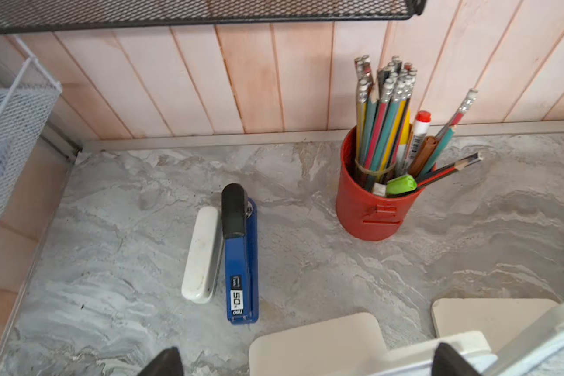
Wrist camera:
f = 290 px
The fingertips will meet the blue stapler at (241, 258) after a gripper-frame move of 7 centimetres left, 12 centimetres down and 20 centimetres forward.
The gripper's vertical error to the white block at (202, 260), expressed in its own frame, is 13 centimetres down.
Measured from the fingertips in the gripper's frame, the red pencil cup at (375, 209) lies 7 centimetres right, 6 centimetres down and 19 centimetres forward.
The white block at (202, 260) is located 26 centimetres from the end effector's fingertips.
